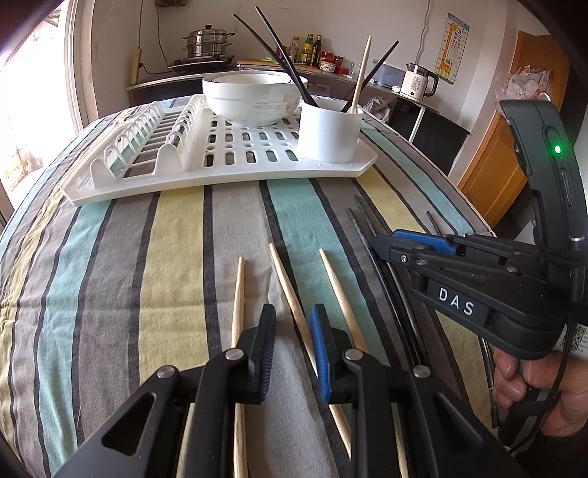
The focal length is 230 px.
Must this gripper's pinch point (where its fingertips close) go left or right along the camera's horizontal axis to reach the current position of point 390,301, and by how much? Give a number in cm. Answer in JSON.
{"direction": "right", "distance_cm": 7.1}

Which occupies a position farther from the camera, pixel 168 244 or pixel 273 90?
pixel 273 90

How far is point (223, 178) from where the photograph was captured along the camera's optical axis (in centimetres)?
18.8

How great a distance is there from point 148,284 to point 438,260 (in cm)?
17.6

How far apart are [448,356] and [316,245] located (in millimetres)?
134

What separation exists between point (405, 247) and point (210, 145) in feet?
0.780

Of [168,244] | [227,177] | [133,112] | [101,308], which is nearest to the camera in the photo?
[101,308]

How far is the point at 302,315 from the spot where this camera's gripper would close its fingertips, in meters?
0.008

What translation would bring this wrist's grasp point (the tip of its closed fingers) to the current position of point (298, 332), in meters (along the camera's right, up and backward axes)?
(0.005, -0.011, 0.005)

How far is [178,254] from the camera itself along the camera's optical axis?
147 millimetres

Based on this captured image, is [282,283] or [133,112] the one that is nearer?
[282,283]

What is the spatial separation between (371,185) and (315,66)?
146.2cm

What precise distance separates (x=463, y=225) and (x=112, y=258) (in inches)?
14.72

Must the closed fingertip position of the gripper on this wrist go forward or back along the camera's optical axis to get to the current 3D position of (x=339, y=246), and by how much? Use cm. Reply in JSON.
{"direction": "forward", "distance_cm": 4.2}

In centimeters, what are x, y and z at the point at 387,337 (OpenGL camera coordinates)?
(6.3, -5.5, -12.9)

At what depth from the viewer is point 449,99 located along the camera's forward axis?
1.233m

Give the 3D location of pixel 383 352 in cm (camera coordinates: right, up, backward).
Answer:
(5.8, -6.2, -12.3)

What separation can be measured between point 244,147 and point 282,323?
206mm

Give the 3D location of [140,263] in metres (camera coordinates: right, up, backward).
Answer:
(-0.107, -0.008, -0.137)

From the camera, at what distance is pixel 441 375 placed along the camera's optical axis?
113mm

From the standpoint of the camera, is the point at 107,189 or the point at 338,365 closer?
the point at 338,365

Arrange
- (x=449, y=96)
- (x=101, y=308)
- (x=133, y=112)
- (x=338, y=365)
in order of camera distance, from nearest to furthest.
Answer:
(x=338, y=365), (x=101, y=308), (x=133, y=112), (x=449, y=96)

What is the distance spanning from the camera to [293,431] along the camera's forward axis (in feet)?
0.292

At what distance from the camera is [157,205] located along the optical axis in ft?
0.569

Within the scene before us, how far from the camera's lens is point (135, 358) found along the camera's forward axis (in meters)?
0.097

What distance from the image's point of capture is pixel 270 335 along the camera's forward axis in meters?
0.101

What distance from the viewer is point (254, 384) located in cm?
6.9
